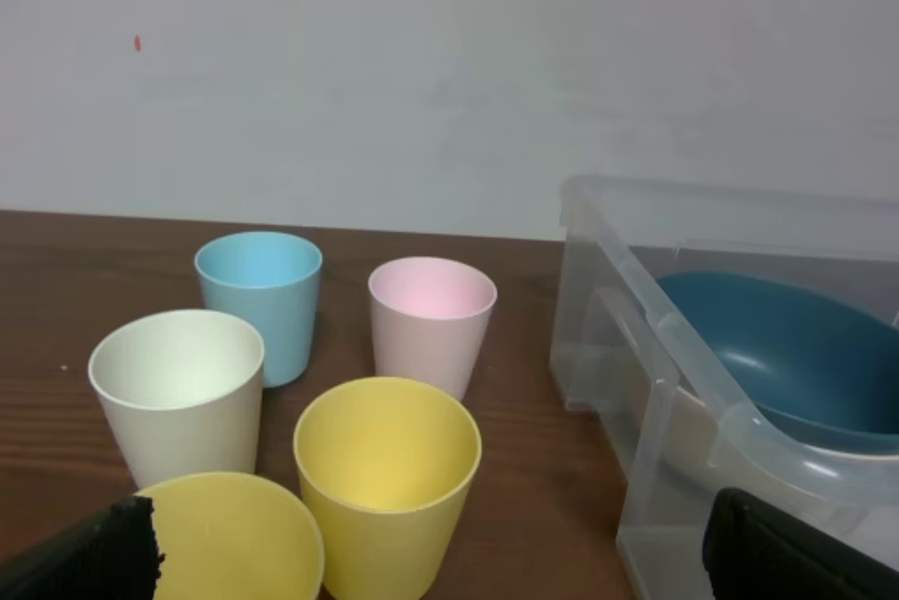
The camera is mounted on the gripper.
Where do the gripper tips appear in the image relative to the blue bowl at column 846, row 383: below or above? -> Below
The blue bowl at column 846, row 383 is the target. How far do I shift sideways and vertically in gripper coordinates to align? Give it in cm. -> 26.1 cm to the right; 11.6 cm down
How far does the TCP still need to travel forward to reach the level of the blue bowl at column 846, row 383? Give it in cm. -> Approximately 22.6 cm
